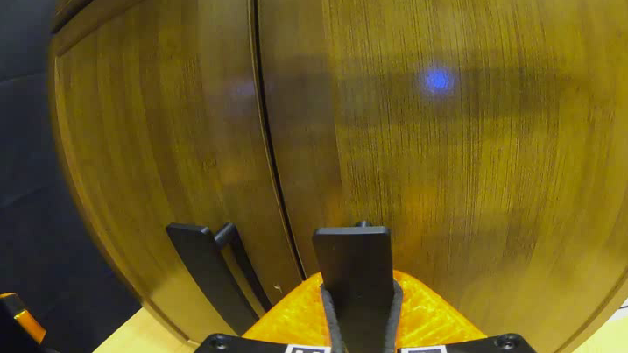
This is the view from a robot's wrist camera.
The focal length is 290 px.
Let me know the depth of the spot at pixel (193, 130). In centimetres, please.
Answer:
15.3 cm.
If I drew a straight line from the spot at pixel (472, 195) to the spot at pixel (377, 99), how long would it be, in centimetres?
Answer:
7.2 cm.
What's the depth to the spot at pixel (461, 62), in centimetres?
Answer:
9.8 cm.
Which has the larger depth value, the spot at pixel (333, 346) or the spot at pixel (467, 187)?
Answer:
The spot at pixel (467, 187).
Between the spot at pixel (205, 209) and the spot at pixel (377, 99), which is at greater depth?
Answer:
The spot at pixel (205, 209).
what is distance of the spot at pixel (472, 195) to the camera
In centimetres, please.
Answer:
12.3 cm.
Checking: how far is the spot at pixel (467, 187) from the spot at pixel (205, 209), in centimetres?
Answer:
15.8 cm.
